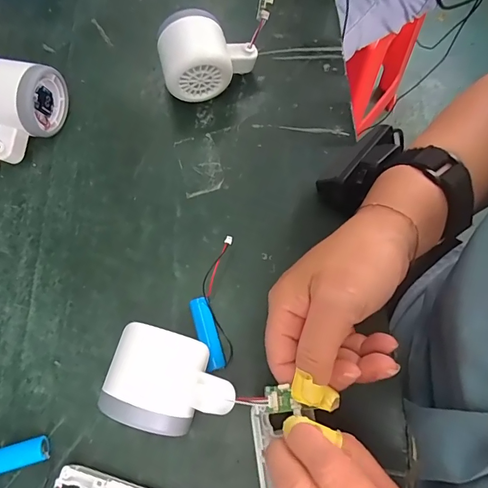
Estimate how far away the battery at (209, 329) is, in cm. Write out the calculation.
Opposite edges: (196, 298), (218, 369)
True size ≈ 5.4 cm
Size in pixels = √((218 - 196)² + (369 - 298)²) = 74 px
Focal length ≈ 390 px
Distance from the camera = focal length × true size / size in pixels = 390 × 5.4 / 74 = 28.5 cm
